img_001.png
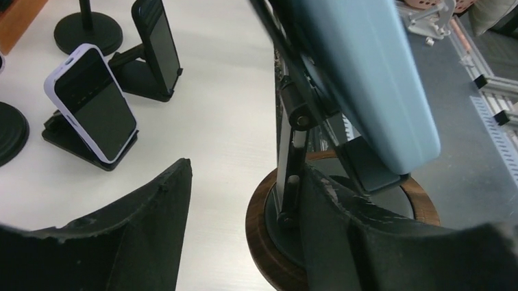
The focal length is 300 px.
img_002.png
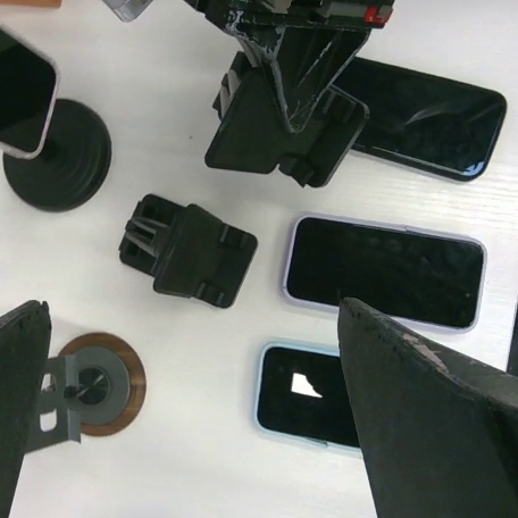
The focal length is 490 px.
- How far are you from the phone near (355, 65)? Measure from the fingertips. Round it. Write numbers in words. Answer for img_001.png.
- Ten centimetres.
